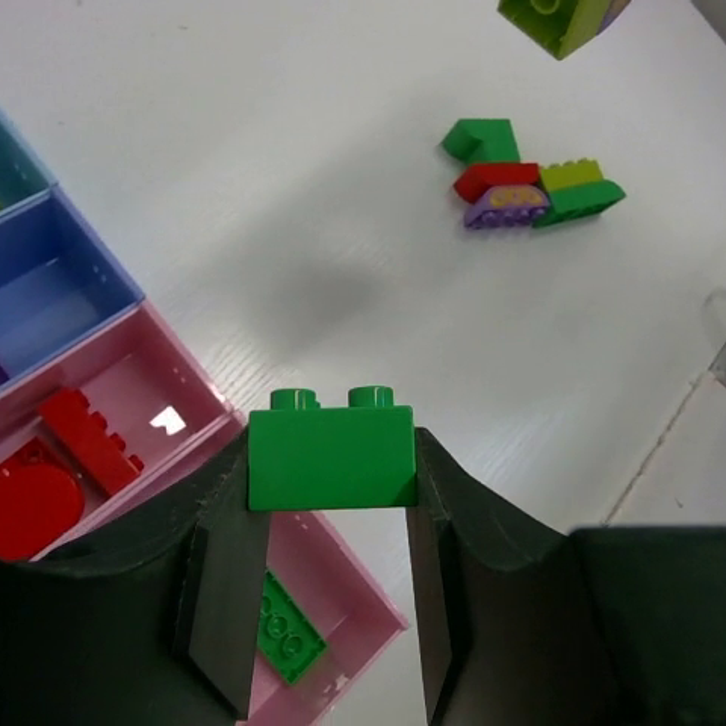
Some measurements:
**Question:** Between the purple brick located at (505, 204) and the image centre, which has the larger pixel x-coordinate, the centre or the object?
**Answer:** The object.

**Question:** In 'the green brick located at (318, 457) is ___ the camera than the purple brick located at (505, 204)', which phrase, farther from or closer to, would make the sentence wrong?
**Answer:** Farther from.

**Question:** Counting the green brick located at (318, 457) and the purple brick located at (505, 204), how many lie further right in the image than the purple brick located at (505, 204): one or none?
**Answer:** None.

